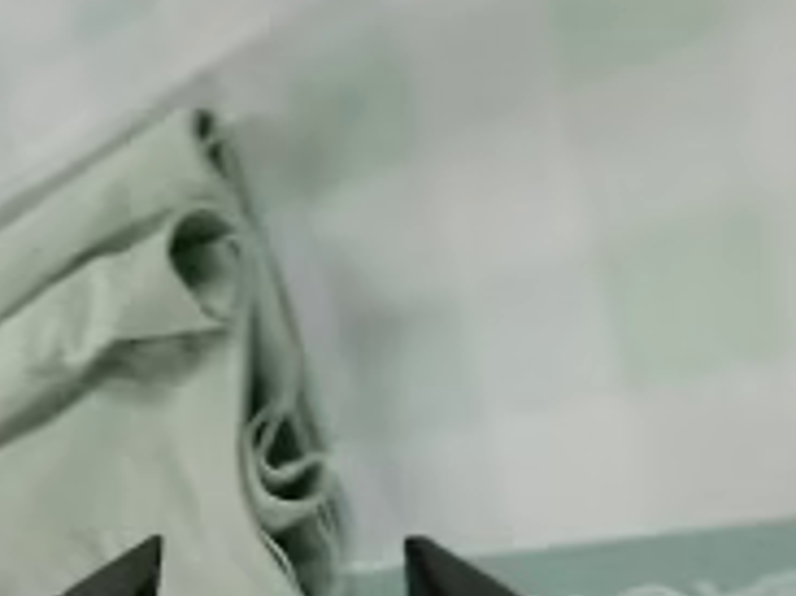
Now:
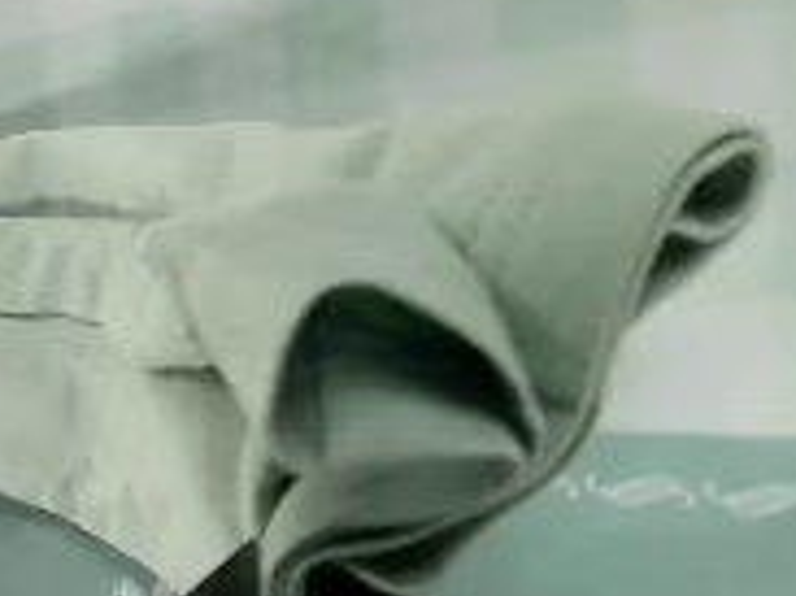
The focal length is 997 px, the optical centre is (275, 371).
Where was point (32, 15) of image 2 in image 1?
out of view
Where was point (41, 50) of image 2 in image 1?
out of view
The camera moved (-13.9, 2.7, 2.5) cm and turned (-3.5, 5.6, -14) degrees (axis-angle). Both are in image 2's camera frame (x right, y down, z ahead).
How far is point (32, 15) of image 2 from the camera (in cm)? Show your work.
Same point in image 1: out of view, so can't triangulate
Estimated depth ≈ 42.1 cm
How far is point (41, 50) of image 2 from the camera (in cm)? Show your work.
Same point in image 1: out of view, so can't triangulate
Estimated depth ≈ 42.1 cm
